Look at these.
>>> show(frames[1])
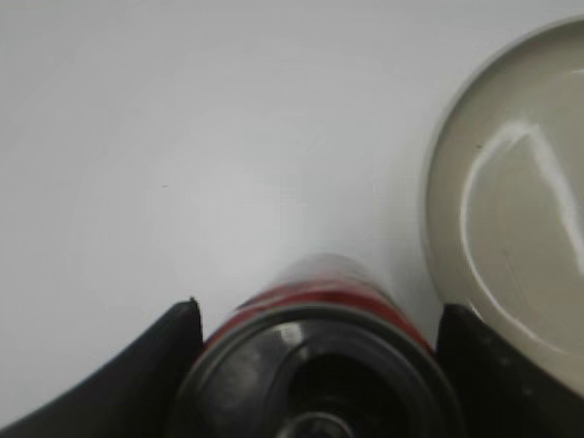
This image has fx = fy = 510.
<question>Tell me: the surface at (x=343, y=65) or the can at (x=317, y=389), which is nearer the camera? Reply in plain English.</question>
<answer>For the surface at (x=343, y=65) versus the can at (x=317, y=389), closer to the camera is the can at (x=317, y=389).</answer>
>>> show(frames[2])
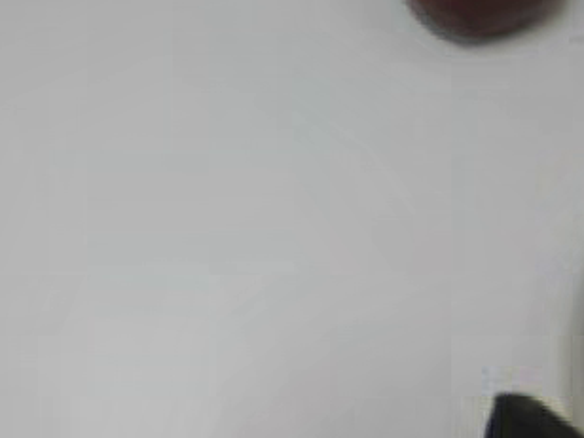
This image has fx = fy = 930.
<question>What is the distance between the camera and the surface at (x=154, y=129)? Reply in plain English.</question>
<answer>The surface at (x=154, y=129) is at a depth of 377 mm.</answer>
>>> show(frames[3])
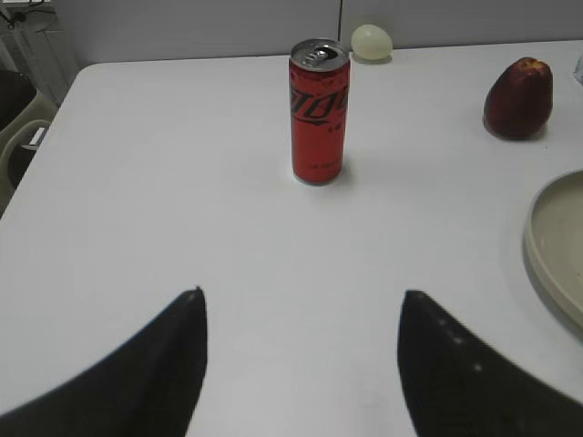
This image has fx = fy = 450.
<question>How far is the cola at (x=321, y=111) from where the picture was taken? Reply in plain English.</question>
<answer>The cola at (x=321, y=111) lies at roughly 399 mm from the camera.</answer>
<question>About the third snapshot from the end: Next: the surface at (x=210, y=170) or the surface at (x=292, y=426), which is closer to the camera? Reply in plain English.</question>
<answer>Looking at the surface at (x=210, y=170) and the surface at (x=292, y=426), the camera sits closer to the surface at (x=292, y=426).</answer>
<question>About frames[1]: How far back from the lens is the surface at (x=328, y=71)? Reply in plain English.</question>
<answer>Looking through the camera, the surface at (x=328, y=71) is about 272 mm away.</answer>
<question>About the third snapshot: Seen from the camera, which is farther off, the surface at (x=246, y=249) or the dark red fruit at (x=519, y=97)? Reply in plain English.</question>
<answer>Comparing the surface at (x=246, y=249) with the dark red fruit at (x=519, y=97), the object at greater depth is the dark red fruit at (x=519, y=97).</answer>
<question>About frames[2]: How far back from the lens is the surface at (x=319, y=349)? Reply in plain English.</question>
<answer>Relative to the camera, the surface at (x=319, y=349) sits at a depth of 346 mm.</answer>
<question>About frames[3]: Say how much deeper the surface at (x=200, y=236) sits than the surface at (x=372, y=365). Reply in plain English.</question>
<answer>Compared with the surface at (x=372, y=365), the surface at (x=200, y=236) is farther from the lens by 87 mm.</answer>
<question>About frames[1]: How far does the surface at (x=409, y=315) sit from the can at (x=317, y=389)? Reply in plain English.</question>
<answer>distance from the can at (x=317, y=389) to the surface at (x=409, y=315) is roughly 175 mm</answer>
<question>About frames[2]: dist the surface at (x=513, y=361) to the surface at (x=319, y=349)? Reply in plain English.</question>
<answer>As the crow flies, the surface at (x=513, y=361) to the surface at (x=319, y=349) is 69 mm.</answer>
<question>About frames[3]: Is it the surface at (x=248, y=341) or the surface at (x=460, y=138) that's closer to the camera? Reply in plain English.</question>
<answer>Depth-wise, of the surface at (x=248, y=341) and the surface at (x=460, y=138), the nearer is the surface at (x=248, y=341).</answer>
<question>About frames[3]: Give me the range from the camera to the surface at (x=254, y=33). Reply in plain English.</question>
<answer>The surface at (x=254, y=33) appears at a camera distance of 638 mm.</answer>
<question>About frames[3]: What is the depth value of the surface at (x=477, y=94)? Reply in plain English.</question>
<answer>The scene depth at the surface at (x=477, y=94) is 583 mm.</answer>
